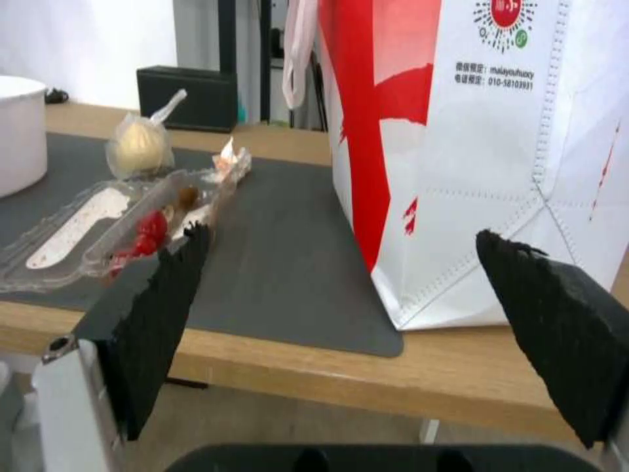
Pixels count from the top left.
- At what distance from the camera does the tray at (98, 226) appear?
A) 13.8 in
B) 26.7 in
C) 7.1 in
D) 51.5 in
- A
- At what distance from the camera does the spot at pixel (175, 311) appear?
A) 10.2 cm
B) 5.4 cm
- A
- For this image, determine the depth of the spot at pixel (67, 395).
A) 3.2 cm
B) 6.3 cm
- B
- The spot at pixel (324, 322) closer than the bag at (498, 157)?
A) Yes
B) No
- B
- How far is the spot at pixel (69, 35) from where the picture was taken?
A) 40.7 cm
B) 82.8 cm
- B
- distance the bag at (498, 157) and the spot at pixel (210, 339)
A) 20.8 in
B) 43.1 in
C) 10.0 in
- C
